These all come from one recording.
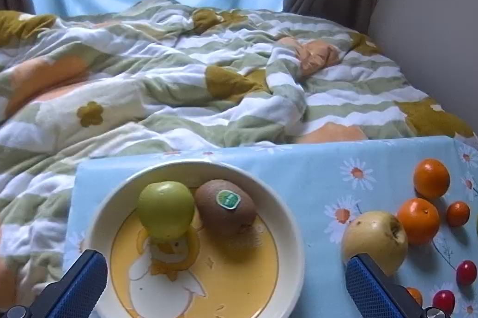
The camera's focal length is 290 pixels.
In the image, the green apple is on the left.
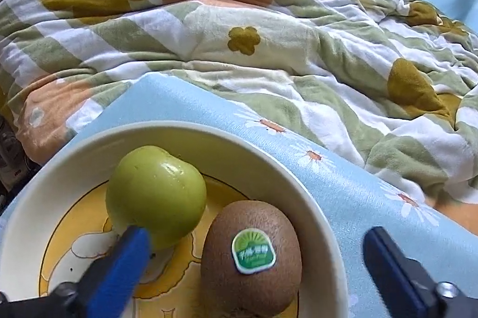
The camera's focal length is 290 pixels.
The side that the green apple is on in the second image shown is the left.
